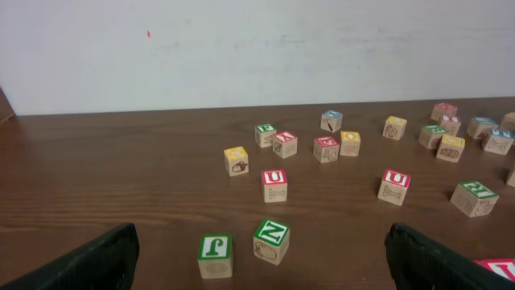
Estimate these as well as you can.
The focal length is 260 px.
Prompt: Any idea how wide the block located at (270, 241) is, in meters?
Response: 0.036

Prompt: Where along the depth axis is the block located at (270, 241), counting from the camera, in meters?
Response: 0.256

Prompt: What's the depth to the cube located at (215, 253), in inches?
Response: 9.7

